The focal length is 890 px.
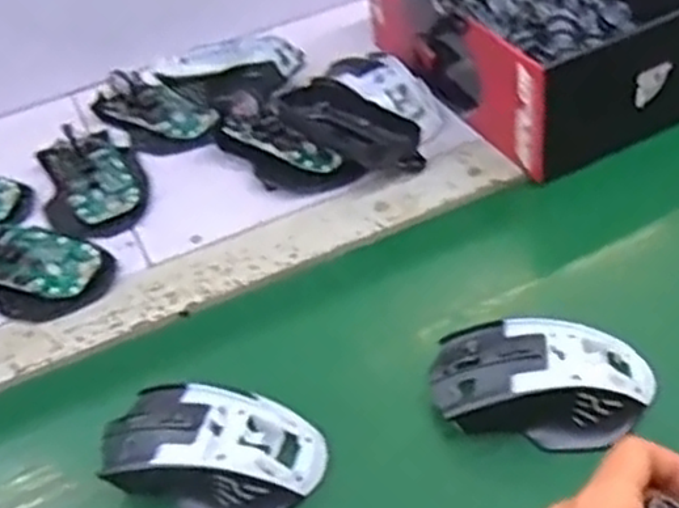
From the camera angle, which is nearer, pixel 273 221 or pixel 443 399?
pixel 443 399

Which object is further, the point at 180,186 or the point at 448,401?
the point at 180,186

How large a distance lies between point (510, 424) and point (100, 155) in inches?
15.01

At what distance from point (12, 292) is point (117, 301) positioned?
2.88 inches

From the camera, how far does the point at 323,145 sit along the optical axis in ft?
2.086

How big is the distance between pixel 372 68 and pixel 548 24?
0.152 metres

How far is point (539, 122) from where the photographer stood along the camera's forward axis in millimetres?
575

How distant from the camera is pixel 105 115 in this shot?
0.720m

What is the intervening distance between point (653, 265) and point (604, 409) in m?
0.189

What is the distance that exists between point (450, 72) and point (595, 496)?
15.92 inches

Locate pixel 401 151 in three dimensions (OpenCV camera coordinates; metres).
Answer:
(0.042, -0.069, 0.601)

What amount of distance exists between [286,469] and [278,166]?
26.0 cm

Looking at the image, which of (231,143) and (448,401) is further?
(231,143)

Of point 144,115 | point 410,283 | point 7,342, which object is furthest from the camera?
point 144,115

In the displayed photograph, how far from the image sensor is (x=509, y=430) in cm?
45.2

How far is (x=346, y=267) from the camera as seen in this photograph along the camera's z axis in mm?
617

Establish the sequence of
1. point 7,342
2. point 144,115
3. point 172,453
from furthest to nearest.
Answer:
point 144,115 → point 7,342 → point 172,453

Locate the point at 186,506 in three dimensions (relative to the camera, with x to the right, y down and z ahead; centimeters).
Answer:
(-7.7, 12.8, 44.7)

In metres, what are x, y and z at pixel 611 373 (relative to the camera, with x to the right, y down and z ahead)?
(0.138, 0.061, 0.439)

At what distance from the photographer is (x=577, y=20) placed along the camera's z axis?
71.1 centimetres

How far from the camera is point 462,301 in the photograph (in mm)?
623

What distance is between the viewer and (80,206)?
0.640 metres

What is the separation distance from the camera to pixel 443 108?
671mm
